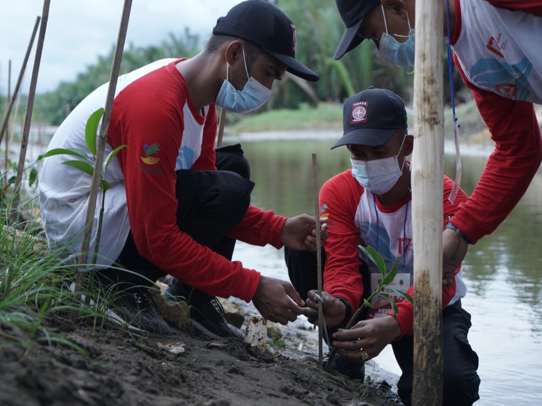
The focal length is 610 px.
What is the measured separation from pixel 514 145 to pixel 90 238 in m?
1.64

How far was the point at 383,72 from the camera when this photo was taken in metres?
27.8

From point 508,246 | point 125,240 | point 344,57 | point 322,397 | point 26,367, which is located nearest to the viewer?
point 26,367

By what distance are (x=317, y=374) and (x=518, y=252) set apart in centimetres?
300

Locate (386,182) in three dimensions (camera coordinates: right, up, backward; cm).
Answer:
(49, 9, -263)

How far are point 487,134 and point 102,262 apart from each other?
11.6 metres

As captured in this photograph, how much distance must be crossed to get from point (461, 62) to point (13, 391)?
1.76 meters

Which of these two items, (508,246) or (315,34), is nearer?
(508,246)

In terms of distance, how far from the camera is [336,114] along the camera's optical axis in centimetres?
2466

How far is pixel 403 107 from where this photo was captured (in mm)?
2734

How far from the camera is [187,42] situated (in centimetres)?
3078

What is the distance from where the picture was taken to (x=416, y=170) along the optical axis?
1.79m

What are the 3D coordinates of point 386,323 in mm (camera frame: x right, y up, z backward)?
(441, -459, -2338)

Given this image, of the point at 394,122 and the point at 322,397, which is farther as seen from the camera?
the point at 394,122

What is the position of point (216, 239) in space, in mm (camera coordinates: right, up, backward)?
(-240, -160, -2669)

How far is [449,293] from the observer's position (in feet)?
8.11

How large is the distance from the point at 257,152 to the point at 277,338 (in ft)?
40.4

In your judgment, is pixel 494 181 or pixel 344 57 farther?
pixel 344 57

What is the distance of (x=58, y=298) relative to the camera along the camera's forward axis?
6.21ft

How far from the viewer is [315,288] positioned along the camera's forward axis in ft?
9.18

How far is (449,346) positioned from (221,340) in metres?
0.92

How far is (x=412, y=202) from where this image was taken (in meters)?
1.81

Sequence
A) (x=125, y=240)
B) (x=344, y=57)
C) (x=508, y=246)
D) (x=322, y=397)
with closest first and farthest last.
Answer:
1. (x=322, y=397)
2. (x=125, y=240)
3. (x=508, y=246)
4. (x=344, y=57)
